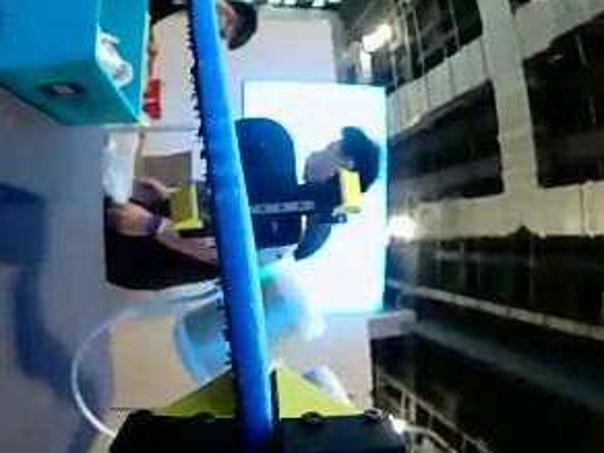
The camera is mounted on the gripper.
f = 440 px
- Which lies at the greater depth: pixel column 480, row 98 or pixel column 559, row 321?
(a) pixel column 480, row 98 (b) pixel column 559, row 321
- (a)
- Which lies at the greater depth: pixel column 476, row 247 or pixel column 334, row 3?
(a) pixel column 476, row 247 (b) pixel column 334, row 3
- (b)
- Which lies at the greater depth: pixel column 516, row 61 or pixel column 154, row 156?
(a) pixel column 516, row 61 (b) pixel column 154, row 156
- (a)
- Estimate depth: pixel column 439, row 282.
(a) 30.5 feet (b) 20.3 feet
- (b)
